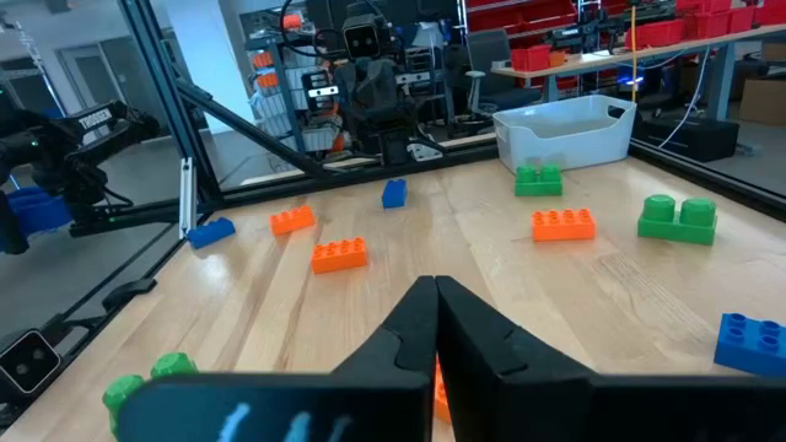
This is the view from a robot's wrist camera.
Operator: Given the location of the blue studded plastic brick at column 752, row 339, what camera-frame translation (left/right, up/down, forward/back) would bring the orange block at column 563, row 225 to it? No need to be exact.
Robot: 5 cm to the right, 7 cm down, 18 cm back.
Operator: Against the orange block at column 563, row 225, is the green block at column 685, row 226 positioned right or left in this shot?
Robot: Right.
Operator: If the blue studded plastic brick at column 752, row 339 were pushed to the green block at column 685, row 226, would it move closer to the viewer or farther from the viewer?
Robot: Farther.
